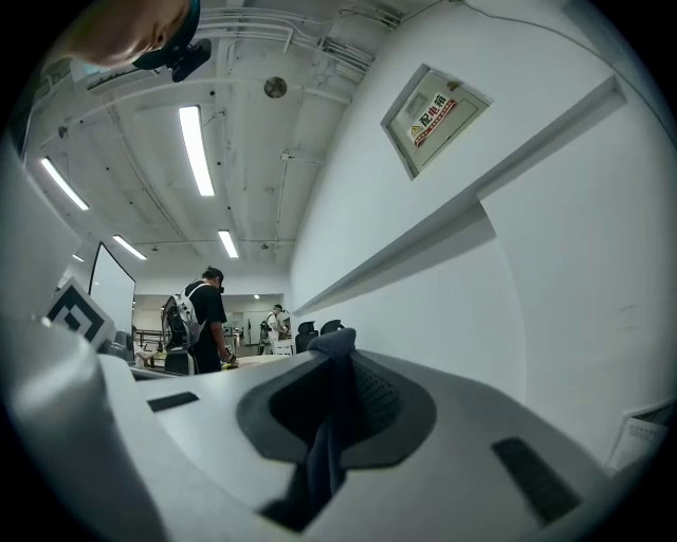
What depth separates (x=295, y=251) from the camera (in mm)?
3494

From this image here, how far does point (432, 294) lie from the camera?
734 millimetres

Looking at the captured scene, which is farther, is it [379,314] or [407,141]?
[379,314]

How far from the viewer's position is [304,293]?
2.723 m

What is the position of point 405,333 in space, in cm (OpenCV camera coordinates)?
(37.8, 38.4, 89.2)

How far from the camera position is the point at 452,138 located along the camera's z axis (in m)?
0.451

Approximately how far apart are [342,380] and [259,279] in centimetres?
476.1

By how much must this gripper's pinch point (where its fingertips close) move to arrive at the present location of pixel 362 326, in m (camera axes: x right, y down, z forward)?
(0.175, 0.435, 1.234)

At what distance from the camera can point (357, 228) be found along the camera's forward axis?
42.49 inches

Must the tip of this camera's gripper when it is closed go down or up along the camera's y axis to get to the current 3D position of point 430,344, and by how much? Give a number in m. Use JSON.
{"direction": "down", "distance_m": 0.335}

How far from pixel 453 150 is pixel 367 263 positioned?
2.474 feet

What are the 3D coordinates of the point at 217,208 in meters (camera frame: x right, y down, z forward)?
(-2.287, -1.140, 2.355)

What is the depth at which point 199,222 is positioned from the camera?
252.9 cm

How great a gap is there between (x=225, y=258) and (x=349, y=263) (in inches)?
169.73

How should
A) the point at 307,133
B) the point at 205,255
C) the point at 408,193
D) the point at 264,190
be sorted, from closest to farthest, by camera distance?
the point at 408,193
the point at 307,133
the point at 264,190
the point at 205,255

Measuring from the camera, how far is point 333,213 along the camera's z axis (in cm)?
148.2

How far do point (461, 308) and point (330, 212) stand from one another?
138.9 cm

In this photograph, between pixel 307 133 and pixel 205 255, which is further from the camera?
pixel 205 255

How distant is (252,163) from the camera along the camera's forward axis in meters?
1.784

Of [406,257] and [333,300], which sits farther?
[333,300]

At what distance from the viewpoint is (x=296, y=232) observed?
3.315 m

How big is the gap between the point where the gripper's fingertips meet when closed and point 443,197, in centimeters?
62.6

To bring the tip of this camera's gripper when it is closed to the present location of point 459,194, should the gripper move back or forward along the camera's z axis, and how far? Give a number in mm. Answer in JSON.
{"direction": "forward", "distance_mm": 337}

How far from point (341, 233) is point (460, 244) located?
918 millimetres

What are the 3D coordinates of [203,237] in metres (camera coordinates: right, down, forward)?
(-3.215, -0.760, 2.955)

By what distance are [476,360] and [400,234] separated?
65.6cm

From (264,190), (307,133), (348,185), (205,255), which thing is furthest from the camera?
(205,255)
